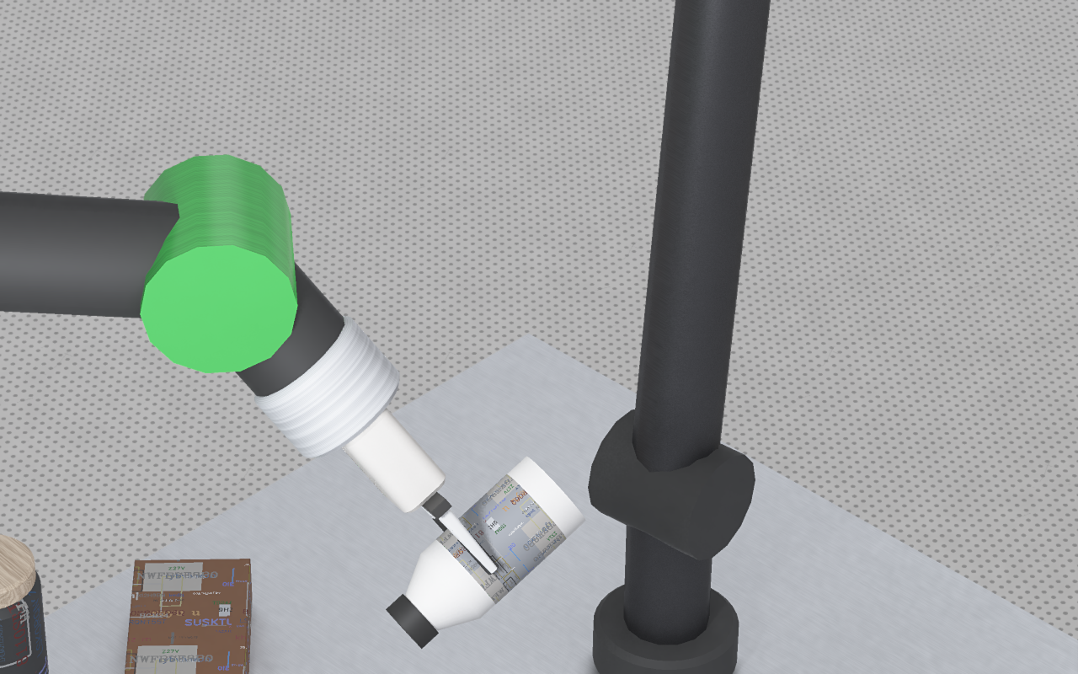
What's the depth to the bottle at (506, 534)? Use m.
2.0 meters
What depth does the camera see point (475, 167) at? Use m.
4.5 meters
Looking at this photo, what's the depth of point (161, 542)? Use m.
3.9 meters
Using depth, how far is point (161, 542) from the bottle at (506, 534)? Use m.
1.9 meters
